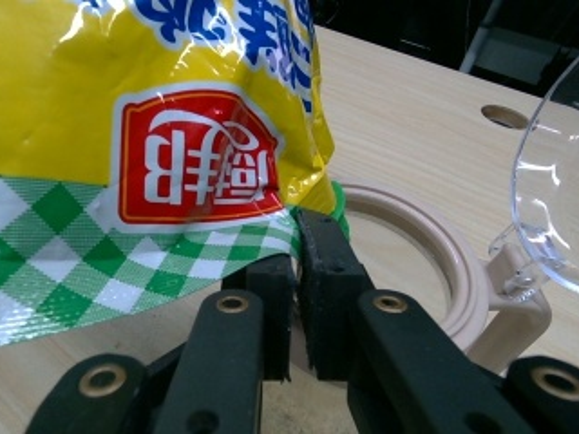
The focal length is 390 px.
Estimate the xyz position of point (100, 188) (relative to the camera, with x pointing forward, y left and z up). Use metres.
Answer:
(0.069, 0.035, 0.005)

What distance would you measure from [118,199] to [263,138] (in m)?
0.04

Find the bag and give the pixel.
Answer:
(51, 89)

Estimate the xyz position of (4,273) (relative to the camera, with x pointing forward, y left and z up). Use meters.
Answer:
(0.060, 0.047, -0.009)

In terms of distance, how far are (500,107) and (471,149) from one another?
114 millimetres

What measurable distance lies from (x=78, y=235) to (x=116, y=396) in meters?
0.03

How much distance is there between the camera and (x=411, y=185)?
0.32 metres

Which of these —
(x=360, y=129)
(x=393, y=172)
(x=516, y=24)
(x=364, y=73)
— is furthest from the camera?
(x=516, y=24)

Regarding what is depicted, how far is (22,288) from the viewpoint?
6.1cm

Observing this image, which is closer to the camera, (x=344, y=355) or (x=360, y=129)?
(x=344, y=355)

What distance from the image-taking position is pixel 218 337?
63 millimetres

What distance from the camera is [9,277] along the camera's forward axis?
6.1cm

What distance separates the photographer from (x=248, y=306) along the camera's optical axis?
0.07 m

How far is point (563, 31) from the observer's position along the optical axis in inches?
61.55

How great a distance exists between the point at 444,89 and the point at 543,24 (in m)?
1.52

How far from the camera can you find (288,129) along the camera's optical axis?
3.69 inches

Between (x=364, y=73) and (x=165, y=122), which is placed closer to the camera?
(x=165, y=122)

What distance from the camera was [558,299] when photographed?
0.854 feet
